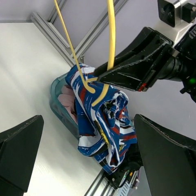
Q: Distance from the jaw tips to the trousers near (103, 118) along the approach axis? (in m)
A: 0.150 m
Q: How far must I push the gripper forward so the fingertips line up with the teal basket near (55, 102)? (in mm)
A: 239 mm
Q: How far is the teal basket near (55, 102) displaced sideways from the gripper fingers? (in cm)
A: Left by 10.4 cm
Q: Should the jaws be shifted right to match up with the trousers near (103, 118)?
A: Yes
